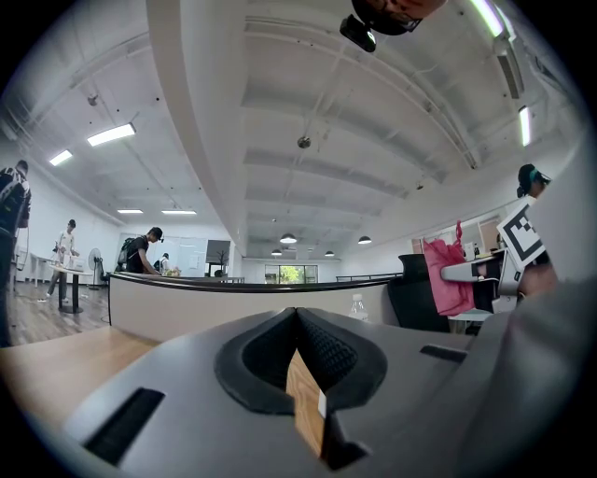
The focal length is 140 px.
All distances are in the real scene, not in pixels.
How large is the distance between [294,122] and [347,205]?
337.8 centimetres

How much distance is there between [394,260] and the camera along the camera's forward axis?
4.611m

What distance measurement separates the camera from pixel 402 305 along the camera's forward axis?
613 millimetres

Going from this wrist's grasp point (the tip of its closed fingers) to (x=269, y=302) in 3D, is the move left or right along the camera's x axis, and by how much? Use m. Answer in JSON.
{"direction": "left", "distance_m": 0.114}

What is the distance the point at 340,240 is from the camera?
6.401m

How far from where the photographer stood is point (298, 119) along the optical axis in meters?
2.033

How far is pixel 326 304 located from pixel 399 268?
529.4cm

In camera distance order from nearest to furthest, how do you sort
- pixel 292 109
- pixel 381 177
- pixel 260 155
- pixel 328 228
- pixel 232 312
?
1. pixel 232 312
2. pixel 292 109
3. pixel 260 155
4. pixel 381 177
5. pixel 328 228

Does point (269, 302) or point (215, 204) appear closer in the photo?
point (269, 302)

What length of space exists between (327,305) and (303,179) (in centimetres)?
358.8

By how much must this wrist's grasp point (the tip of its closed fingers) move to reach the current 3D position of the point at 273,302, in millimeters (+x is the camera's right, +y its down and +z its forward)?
(-95, 208, 439)

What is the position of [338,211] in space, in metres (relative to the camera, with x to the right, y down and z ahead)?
(1.559, -1.022, 4.914)

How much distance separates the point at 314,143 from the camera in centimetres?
258.6

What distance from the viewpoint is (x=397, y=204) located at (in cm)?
452.7

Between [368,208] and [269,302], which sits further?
[368,208]

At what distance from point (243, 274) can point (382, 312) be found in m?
5.637

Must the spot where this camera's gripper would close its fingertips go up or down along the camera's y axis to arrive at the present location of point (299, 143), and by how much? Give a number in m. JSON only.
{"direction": "up", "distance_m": 1.430}

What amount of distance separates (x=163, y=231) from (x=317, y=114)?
611.3 cm

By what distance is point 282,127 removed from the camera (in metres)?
2.214

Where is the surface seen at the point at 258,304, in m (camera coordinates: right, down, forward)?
(-0.146, 0.264, 0.533)

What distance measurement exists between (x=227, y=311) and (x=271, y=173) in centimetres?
352.5

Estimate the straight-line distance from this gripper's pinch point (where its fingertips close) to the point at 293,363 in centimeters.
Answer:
46.5

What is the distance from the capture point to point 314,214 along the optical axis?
16.813 feet

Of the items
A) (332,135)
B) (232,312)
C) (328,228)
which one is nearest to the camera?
(232,312)

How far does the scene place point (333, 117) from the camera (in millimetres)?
1965

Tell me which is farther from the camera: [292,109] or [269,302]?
[292,109]

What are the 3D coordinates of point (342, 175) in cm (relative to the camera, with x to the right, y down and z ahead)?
(129.0, -172.1, 350.6)
